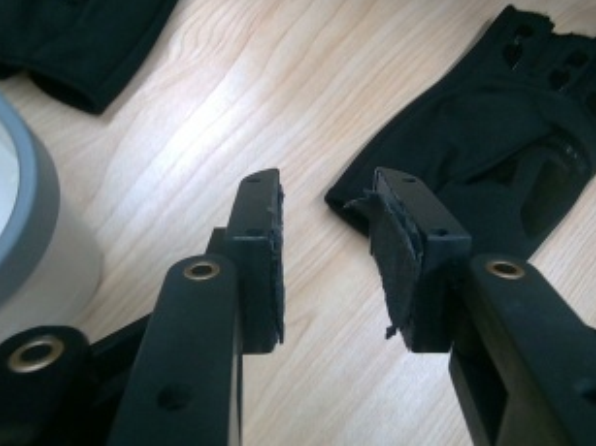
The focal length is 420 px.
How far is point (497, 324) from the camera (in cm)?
6.3
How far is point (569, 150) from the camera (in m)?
0.22
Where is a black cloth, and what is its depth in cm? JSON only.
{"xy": [503, 136], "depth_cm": 22.1}
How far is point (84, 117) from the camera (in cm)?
21.3
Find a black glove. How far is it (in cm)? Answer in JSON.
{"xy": [66, 30], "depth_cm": 21.0}
